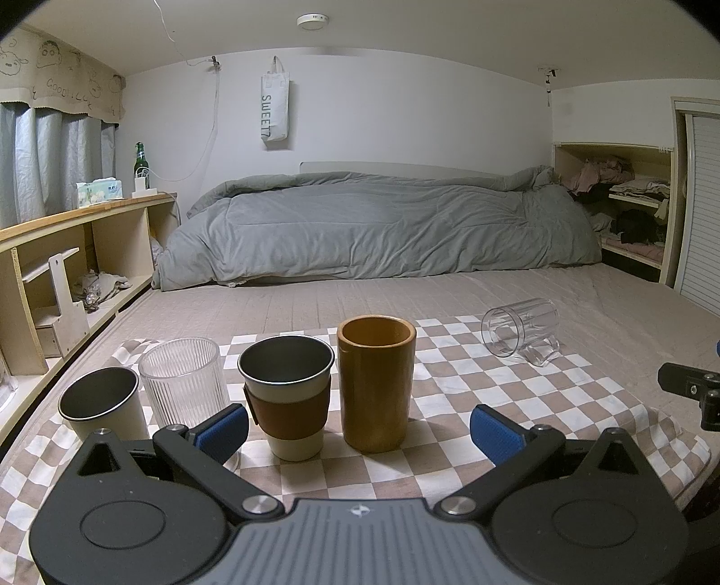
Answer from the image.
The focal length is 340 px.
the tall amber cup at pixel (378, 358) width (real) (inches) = 2.5
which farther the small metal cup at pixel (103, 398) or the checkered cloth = checkered cloth
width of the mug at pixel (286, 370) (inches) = 2.9
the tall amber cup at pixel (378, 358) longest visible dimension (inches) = 5.3
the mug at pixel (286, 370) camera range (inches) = 12.3
